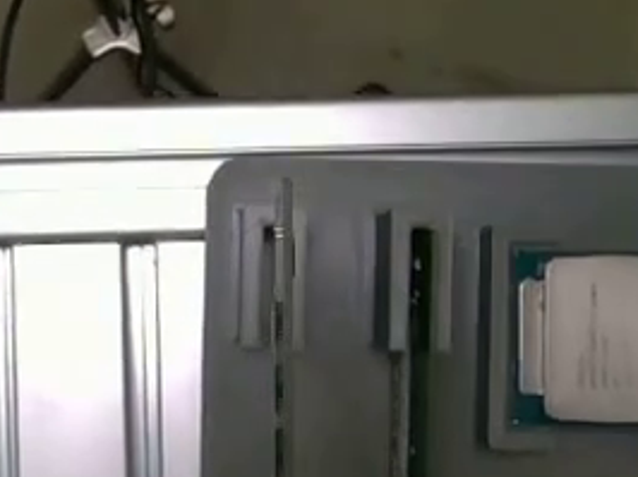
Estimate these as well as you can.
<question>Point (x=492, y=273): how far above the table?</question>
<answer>2.1 cm</answer>
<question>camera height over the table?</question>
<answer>26.0 cm</answer>
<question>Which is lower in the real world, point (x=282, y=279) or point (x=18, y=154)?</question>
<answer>Point (x=18, y=154)</answer>
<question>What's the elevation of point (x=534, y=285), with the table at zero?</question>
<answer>2.2 cm</answer>
